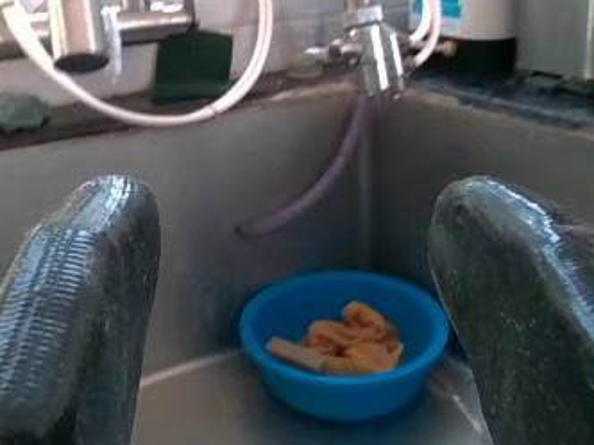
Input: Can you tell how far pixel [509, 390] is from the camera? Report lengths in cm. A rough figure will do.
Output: 8 cm.
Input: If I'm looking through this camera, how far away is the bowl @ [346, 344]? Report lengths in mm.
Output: 603 mm.
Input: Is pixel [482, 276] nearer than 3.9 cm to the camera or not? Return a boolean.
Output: False
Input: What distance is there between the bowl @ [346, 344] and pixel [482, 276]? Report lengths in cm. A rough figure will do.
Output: 52 cm.
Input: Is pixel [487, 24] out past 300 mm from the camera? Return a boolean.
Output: True
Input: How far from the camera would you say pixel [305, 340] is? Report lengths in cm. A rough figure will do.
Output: 63 cm.
